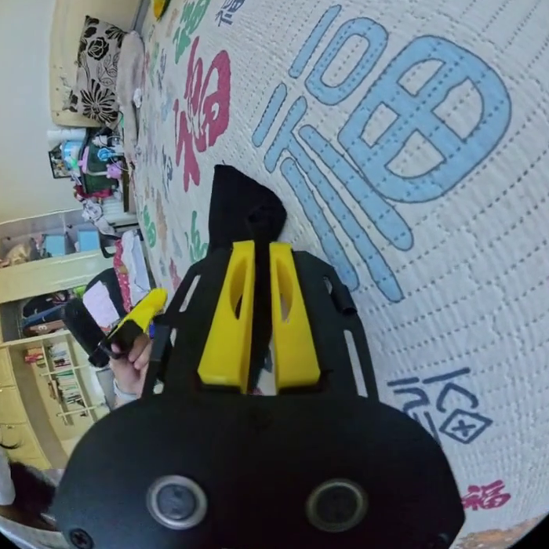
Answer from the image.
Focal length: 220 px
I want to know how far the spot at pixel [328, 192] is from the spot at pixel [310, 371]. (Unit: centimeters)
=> It comes to 7.2 cm.
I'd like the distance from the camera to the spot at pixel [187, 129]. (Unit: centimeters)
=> 19.6 cm or so.
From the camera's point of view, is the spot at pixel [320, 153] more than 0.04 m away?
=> Yes.
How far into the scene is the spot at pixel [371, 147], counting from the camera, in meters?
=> The depth is 0.070 m.
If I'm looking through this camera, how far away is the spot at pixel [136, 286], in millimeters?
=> That's 891 mm.
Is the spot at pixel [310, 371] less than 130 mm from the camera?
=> Yes.
